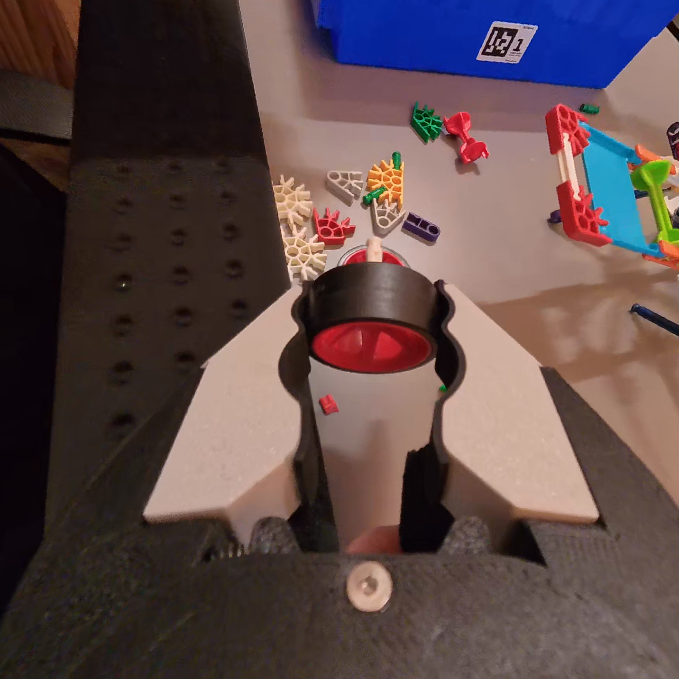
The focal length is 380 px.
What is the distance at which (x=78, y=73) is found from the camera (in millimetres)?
228

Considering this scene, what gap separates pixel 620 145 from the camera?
6.84 inches

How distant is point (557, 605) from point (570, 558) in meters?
0.010

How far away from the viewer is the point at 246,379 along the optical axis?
9.0 centimetres

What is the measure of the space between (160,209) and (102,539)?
17.1cm

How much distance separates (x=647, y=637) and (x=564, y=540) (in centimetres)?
1.3

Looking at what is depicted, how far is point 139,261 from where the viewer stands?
0.604 feet

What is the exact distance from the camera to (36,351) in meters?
0.208

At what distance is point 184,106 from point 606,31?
13.05 inches

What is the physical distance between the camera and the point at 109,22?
0.803 feet

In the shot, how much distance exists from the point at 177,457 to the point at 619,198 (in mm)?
209

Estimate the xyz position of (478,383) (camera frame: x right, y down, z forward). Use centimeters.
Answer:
(3.2, 1.0, 8.5)

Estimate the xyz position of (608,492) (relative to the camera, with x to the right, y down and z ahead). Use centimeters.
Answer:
(4.6, 2.6, 6.2)

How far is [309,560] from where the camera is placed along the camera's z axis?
54 mm

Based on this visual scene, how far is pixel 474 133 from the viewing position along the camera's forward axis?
284 millimetres

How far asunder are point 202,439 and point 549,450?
66 mm

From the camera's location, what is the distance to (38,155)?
492 millimetres

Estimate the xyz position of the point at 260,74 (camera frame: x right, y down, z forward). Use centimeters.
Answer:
(-5.5, -19.2, 27.4)
